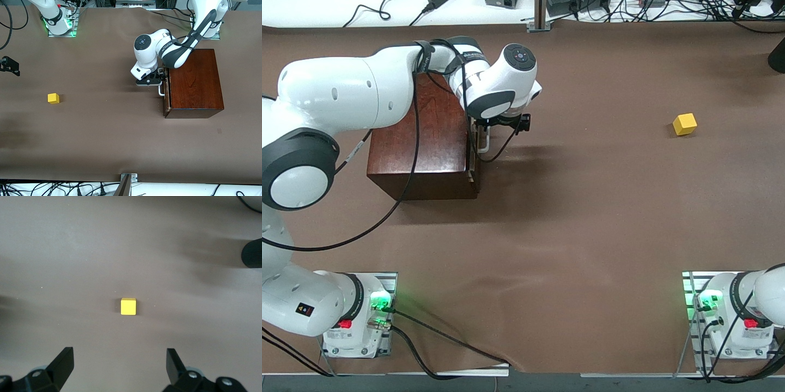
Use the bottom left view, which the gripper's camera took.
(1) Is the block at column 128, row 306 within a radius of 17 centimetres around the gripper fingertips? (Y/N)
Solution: N
